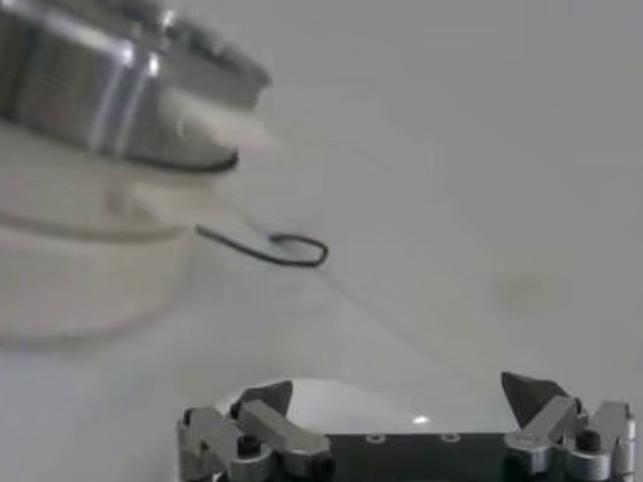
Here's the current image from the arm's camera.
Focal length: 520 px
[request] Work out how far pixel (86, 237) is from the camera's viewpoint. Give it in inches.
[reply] ~16.3 inches
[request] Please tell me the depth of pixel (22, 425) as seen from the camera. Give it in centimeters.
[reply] ~28.5 centimeters
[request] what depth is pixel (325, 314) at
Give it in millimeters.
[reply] ~587 millimeters
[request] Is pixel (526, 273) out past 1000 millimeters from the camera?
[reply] no
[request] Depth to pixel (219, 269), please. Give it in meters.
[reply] ~0.504 meters
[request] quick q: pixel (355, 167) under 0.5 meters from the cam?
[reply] no
